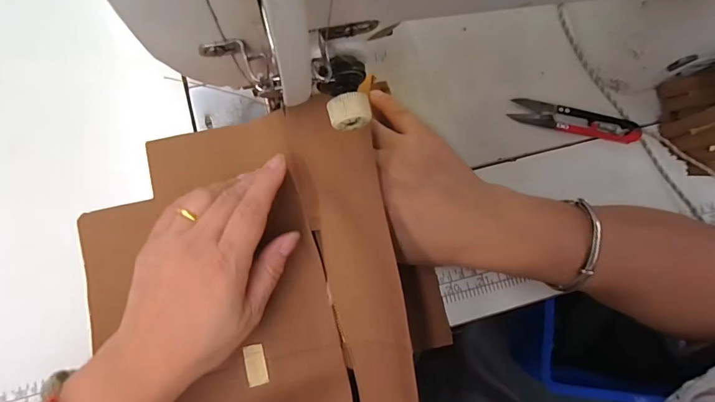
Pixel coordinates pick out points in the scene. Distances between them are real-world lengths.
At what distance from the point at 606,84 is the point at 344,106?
10.56 inches

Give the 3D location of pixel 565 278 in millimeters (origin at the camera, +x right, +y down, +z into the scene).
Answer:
(134, 50, 258)

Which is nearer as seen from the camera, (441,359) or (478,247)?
(478,247)

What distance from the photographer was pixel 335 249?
281 millimetres

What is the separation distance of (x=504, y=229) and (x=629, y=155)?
166 millimetres

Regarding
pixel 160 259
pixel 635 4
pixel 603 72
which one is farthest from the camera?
pixel 603 72

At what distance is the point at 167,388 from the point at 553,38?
392 millimetres

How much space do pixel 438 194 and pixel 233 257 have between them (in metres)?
0.134

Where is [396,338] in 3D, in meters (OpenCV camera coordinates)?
(0.024, 0.086, 0.249)

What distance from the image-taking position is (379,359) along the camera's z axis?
264mm

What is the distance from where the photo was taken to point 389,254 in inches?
9.64

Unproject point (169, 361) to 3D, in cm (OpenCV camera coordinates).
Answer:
(-11.1, 9.4, 23.4)

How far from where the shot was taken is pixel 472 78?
0.332 m

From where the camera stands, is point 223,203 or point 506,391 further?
point 506,391

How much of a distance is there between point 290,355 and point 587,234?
0.214 m

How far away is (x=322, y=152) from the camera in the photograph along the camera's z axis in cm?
27.7

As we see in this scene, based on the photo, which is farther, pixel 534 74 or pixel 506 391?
pixel 506 391

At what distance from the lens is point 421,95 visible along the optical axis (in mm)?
332

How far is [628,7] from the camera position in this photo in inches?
11.35

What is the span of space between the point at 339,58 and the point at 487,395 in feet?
1.318

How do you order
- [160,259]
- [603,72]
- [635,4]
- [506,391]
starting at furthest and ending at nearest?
[506,391] → [603,72] → [635,4] → [160,259]

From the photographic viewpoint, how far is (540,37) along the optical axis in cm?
34.1

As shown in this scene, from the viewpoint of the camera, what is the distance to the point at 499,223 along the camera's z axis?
0.252m
